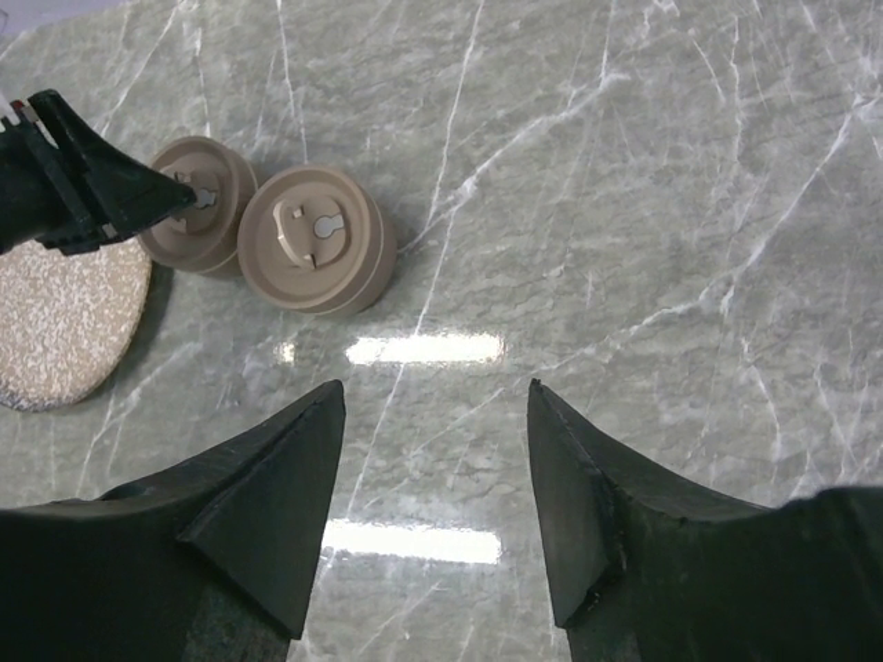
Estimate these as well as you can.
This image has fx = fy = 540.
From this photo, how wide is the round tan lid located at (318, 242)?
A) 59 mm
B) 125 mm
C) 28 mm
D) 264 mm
B

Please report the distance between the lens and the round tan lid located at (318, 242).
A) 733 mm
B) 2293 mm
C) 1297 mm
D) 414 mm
D

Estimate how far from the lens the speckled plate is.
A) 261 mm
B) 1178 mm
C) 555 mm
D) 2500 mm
C

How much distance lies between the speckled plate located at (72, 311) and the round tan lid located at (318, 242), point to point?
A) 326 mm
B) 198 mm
A

